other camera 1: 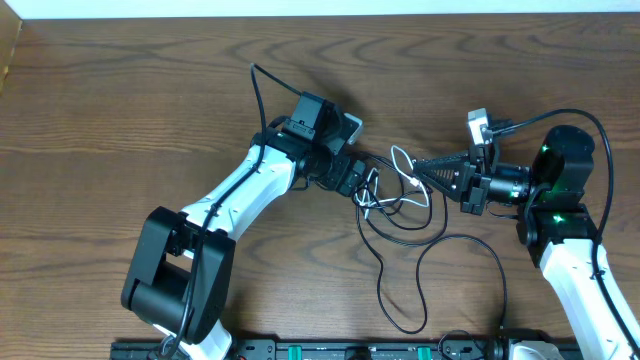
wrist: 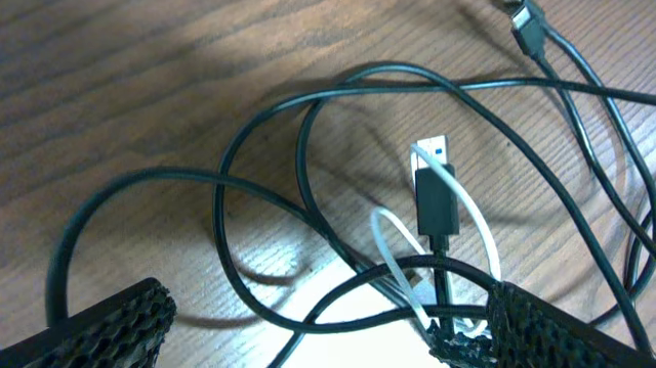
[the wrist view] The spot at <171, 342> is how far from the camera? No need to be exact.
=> 3 inches
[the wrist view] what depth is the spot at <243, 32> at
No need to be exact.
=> 6 inches
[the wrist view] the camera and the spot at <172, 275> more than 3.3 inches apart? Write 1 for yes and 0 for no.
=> 1
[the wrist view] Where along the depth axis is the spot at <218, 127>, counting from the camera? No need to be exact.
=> 6 inches
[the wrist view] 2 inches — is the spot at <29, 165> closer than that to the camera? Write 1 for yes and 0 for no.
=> 0
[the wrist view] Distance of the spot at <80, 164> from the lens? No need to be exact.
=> 5 inches
